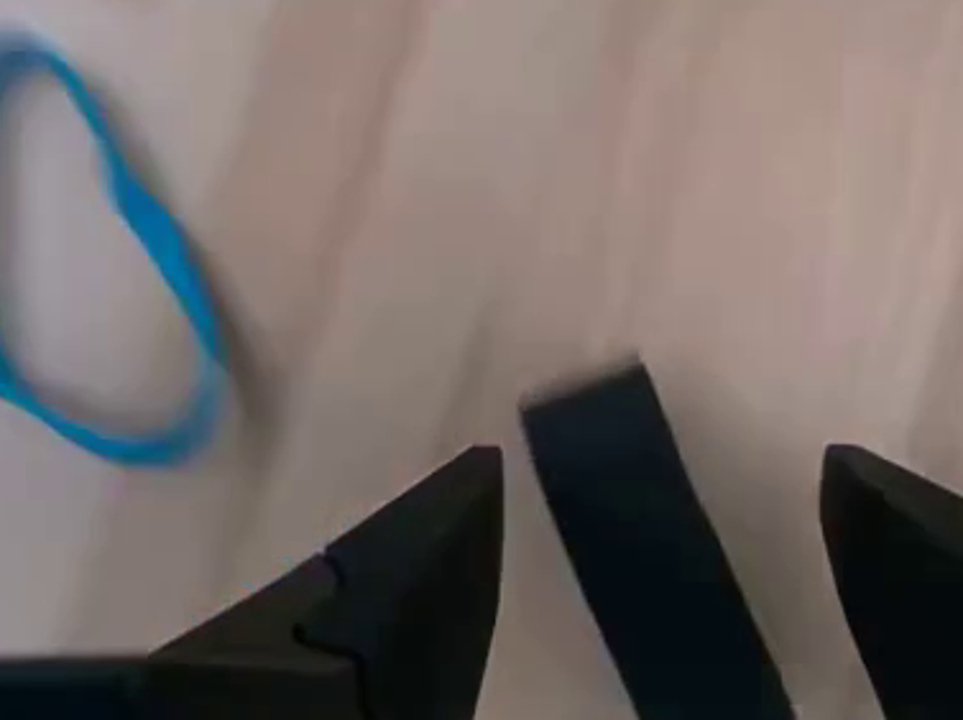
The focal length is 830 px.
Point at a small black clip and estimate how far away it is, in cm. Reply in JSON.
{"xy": [650, 565], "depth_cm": 11.2}
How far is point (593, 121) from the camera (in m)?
0.134
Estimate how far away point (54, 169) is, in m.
0.138
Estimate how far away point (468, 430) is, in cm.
13.0
